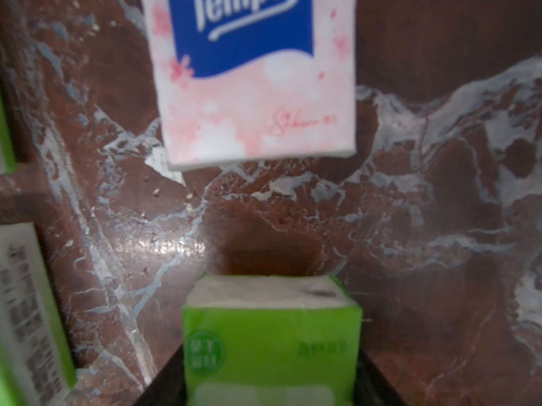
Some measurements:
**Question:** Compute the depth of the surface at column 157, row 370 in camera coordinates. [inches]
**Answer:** 4.5

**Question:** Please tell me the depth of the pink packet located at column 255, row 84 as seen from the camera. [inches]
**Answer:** 2.3

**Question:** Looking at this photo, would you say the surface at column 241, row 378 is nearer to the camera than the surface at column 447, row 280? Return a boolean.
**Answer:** true

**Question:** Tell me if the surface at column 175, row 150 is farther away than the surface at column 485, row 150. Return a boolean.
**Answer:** false

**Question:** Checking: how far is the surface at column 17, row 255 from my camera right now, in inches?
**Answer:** 3.4

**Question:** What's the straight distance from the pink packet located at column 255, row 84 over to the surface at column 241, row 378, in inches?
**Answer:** 2.9

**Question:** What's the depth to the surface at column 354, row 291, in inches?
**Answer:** 4.1

